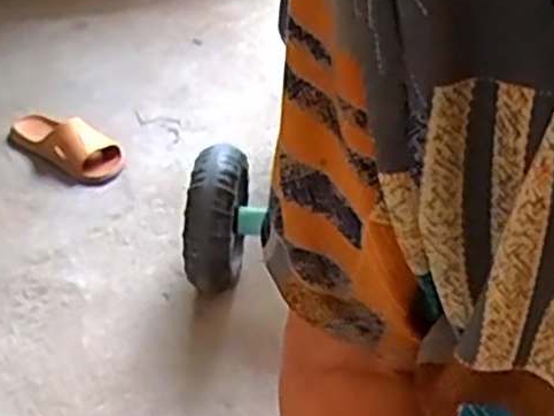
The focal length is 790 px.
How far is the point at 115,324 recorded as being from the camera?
3.423 feet

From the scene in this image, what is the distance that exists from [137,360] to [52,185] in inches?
17.94

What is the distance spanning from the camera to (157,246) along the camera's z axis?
1.159 meters

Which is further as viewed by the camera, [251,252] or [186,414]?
[251,252]

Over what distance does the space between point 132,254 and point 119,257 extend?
0.018m

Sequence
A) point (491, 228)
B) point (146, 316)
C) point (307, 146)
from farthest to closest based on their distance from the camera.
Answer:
1. point (146, 316)
2. point (307, 146)
3. point (491, 228)

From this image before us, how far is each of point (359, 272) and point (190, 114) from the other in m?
1.263

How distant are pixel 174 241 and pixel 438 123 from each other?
97.4cm

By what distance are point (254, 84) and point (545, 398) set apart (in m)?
1.403

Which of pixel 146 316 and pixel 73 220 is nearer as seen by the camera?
pixel 146 316

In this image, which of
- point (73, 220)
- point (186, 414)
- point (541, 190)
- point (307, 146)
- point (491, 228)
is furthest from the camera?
point (73, 220)

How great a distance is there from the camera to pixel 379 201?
0.852ft

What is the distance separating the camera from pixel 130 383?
0.964 m

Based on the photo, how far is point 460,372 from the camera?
246 millimetres

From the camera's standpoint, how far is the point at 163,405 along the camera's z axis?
935mm

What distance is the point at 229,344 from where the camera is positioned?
100.6 centimetres

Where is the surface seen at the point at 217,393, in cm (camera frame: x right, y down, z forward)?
(-7.0, 21.8, 94.0)

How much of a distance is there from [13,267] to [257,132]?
21.16 inches

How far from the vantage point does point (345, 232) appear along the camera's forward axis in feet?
0.931

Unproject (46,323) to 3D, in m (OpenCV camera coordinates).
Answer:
(-0.300, 0.150, 1.051)

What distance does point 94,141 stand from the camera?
1385 millimetres

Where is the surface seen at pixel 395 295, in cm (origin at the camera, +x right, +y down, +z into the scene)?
(4.2, 3.1, 28.1)

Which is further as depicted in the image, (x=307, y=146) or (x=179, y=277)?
(x=179, y=277)
